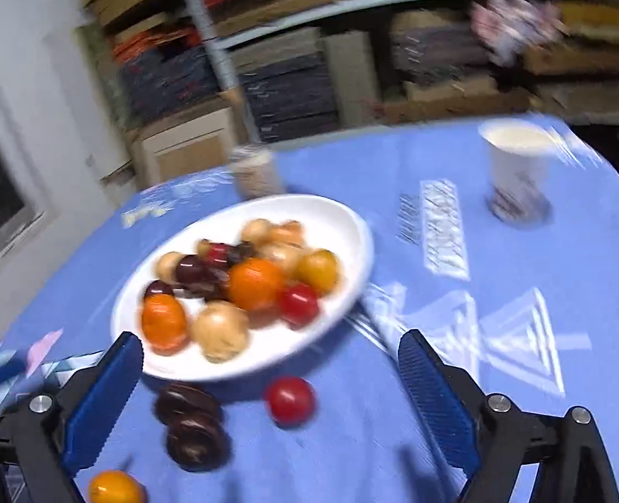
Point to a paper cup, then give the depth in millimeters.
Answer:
(516, 171), 252 millimeters

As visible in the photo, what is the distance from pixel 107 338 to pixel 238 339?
191 mm

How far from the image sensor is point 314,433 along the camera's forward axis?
7.48 inches

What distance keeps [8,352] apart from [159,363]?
1.070 ft

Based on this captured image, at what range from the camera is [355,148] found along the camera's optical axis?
0.532 meters

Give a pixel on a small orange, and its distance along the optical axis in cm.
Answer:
(117, 494), 14.0 cm

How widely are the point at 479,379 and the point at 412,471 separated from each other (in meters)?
0.072

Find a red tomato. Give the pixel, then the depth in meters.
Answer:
(290, 399), 0.191 meters

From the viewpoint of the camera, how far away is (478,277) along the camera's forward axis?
25.4 cm

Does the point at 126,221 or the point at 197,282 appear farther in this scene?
the point at 126,221

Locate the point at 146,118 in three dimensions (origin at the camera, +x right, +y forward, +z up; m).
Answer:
(-0.842, 1.502, 0.703)

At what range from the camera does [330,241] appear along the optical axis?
0.332 m

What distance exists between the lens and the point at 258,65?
3.985 ft

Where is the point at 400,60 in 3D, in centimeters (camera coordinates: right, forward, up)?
(36.1, 107.1, 70.8)

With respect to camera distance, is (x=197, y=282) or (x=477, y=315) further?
(x=197, y=282)

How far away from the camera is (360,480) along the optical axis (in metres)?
0.157

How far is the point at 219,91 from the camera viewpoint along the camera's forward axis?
4.408 ft

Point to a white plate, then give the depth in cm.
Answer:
[340,219], 33.1 cm

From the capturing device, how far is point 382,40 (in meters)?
1.115

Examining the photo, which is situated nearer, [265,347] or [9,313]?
[265,347]

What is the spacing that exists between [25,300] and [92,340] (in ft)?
3.716
